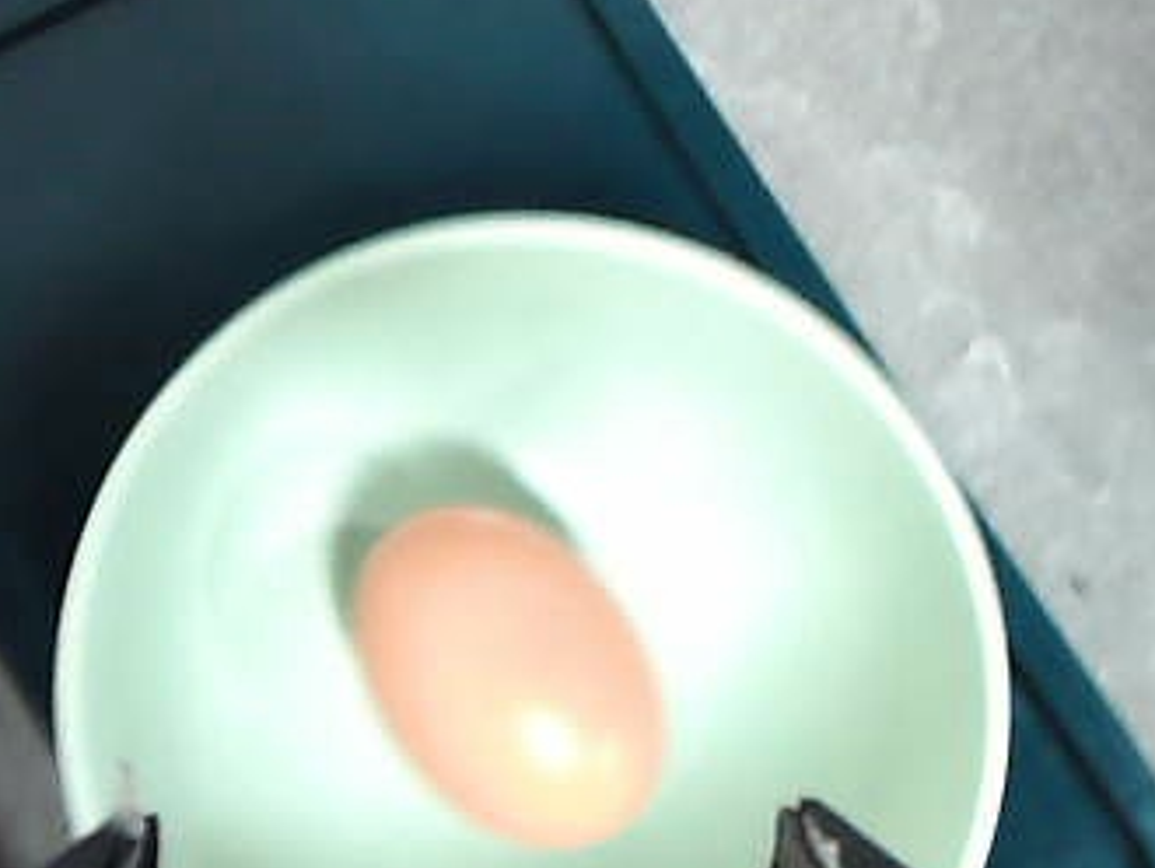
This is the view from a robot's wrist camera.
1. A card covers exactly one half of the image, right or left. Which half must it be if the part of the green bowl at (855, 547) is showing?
Left
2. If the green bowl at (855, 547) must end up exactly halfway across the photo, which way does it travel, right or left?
Left
